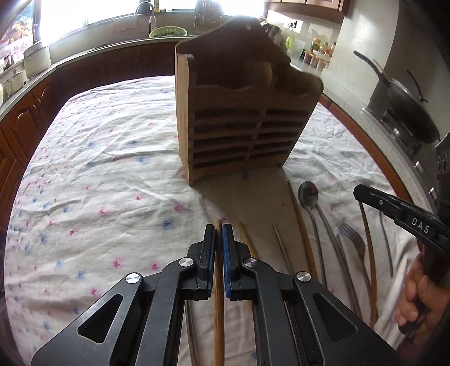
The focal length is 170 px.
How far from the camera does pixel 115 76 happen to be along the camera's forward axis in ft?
3.032

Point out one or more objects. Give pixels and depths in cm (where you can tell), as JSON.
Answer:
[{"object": "wooden chopstick", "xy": [218, 309]}, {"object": "kitchen counter", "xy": [80, 54]}, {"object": "slotted wooden utensil holder", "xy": [242, 121], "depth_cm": 15.0}, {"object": "spoon", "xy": [308, 191], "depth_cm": 20.0}, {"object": "flowered tablecloth", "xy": [98, 169], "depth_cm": 19.4}, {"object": "dark wok", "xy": [408, 109]}]

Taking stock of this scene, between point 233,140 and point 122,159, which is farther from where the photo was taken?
point 122,159

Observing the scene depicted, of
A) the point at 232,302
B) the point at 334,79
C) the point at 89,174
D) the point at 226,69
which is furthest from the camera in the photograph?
the point at 334,79

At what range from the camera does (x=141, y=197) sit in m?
0.180

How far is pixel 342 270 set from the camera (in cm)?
15.2

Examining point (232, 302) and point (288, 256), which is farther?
point (288, 256)

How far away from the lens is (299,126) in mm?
182

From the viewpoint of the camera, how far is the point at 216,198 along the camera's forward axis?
193mm

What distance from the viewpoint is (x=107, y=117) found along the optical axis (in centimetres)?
26.7

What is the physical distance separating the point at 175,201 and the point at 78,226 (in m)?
0.119

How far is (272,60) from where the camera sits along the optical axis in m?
0.157

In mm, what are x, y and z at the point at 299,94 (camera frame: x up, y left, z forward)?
(91, -83, 144)

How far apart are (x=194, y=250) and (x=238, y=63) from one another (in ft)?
0.589

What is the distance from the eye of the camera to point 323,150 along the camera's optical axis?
0.940ft

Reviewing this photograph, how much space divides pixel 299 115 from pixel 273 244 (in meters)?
0.144

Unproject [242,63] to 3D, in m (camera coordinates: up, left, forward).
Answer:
(0.129, -0.028, 0.151)

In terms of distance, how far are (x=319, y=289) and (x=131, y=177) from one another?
0.690 feet
